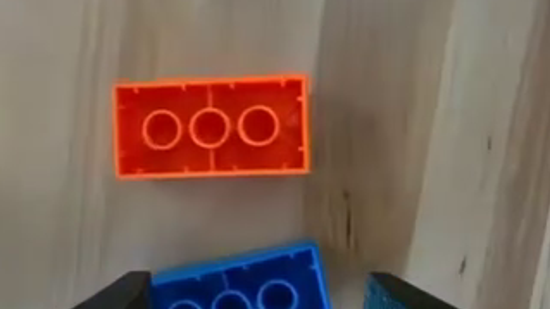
Input: Quick check: how far is the orange brick at column 211, row 128 from the surface at column 230, row 294, in m? Use a full sentence.
Output: A straight line from the orange brick at column 211, row 128 to the surface at column 230, row 294 would be 0.056 metres long.
Input: How far apart, point to point, are the blue brick at column 238, row 308 and the surface at column 43, row 69, in m? Use a full sentence.
Output: The actual distance between the blue brick at column 238, row 308 and the surface at column 43, row 69 is close to 0.115 metres.
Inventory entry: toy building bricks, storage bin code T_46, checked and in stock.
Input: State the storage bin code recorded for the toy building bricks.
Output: The storage bin code is T_46.
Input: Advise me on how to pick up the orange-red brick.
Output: Grip it gently but firmly across its two long outer sides, then lift it straight up.
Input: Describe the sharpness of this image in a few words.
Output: Slightly soft and blurry.
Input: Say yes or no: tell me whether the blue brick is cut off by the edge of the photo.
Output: Yes, the blue brick is cut off by the bottom edge.
